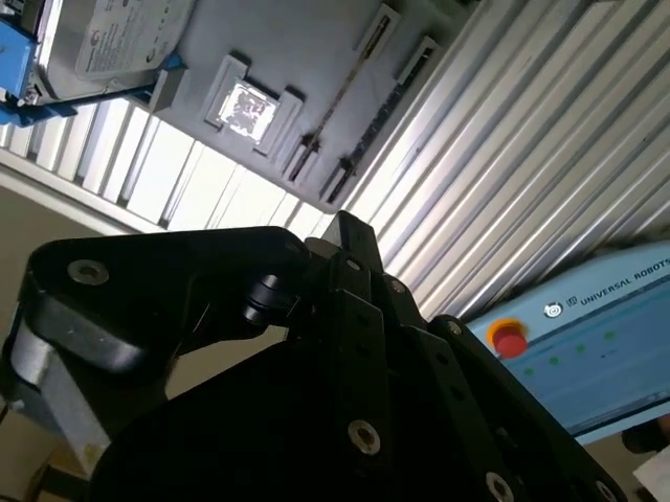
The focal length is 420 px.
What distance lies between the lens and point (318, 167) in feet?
1.132

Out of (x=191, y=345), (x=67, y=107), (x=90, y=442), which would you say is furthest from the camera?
(x=67, y=107)

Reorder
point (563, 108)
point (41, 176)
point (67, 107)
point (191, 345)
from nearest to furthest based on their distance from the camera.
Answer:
point (191, 345) < point (67, 107) < point (563, 108) < point (41, 176)

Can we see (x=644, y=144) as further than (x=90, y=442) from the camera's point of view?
Yes

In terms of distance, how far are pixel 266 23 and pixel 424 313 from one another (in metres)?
0.299

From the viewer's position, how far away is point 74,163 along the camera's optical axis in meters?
0.355

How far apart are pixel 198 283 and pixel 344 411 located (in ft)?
0.138

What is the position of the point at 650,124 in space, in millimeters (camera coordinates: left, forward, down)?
(-259, 335, -103)

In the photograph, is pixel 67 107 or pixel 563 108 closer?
pixel 67 107

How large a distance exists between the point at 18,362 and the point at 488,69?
1.115 feet

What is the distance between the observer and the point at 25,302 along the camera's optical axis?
67mm

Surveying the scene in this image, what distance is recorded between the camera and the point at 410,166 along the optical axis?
0.354 metres

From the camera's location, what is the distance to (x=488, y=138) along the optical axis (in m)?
0.342

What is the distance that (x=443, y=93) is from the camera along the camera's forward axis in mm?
325

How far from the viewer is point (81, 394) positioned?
6.3 cm

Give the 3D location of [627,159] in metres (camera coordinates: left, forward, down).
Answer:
(-0.250, 0.349, -0.077)

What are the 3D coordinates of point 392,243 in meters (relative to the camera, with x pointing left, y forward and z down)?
(-0.054, 0.389, -0.007)

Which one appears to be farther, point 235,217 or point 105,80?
point 235,217

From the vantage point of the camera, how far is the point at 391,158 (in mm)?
351

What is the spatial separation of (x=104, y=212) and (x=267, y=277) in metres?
0.339

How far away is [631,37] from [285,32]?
25.7 centimetres

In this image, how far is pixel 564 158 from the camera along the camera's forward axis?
0.349 metres

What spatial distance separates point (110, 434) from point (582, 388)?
49.1 centimetres
